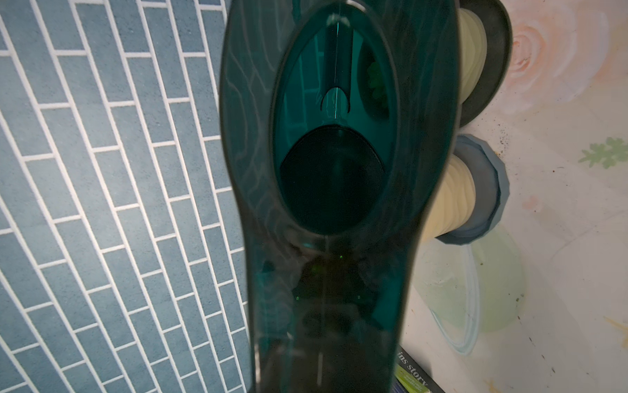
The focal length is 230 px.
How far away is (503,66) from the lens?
241 mm

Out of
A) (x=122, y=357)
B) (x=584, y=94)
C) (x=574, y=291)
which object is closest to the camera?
(x=584, y=94)

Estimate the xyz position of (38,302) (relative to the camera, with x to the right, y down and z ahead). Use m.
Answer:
(-0.465, 0.166, 0.382)

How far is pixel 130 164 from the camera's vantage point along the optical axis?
393 millimetres

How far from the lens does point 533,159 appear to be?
23.6 centimetres

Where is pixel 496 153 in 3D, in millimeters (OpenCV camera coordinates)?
(204, -44, 265)

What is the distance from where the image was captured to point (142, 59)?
1.240ft

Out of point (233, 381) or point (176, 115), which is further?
point (233, 381)

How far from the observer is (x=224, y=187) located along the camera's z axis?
1.506 feet

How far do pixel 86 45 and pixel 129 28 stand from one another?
0.063 m

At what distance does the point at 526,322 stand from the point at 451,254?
0.105 metres

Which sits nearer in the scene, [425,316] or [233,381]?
[425,316]

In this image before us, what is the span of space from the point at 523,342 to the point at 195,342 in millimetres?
582

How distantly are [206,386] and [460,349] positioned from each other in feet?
1.818

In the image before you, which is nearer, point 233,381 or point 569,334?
point 569,334

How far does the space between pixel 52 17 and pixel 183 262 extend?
0.389 meters

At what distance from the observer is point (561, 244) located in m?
0.227

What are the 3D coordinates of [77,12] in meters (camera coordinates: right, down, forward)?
(-0.333, -0.243, 0.345)

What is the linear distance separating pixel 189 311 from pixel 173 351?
0.300ft

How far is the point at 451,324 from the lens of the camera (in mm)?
361

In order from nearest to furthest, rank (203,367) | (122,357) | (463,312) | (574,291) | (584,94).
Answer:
(584,94), (574,291), (463,312), (122,357), (203,367)

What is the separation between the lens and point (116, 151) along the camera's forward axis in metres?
0.382

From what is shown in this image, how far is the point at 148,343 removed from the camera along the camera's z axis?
465 millimetres
